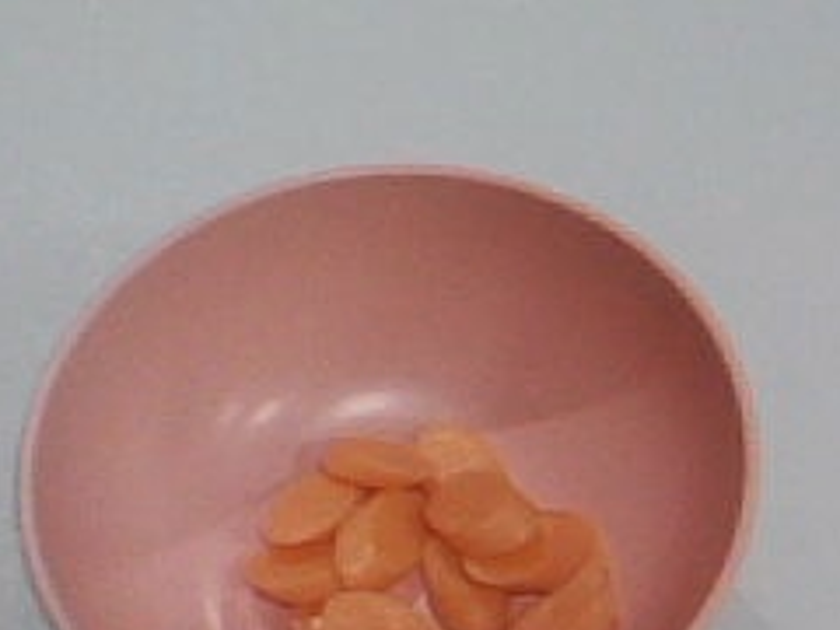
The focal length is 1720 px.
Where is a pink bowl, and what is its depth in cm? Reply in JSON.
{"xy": [372, 299], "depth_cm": 37.6}
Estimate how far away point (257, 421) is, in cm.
37.7
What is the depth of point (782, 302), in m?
0.407
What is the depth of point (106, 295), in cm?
35.8
